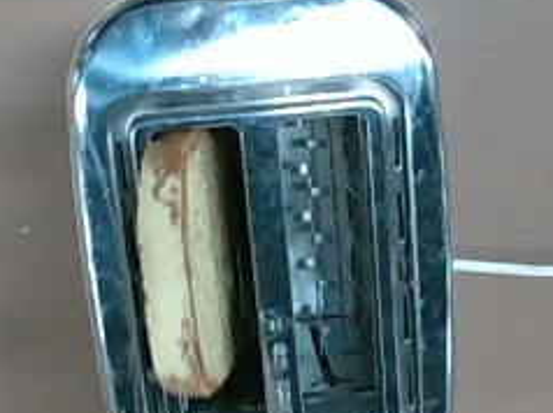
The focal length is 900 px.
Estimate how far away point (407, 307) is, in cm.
39.2
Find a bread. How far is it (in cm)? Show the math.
Location: (182, 226)
Opposite edges: (182, 130), (190, 395)
Size in pixels = √((190 - 182)² + (395 - 130)²) = 265 px
Actual size ≈ 10.3 cm
Depth = focal length · actual size / size in pixels = 900 · 10.3 / 265 = 35.0 cm
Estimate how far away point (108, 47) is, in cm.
34.4
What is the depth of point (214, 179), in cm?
37.0
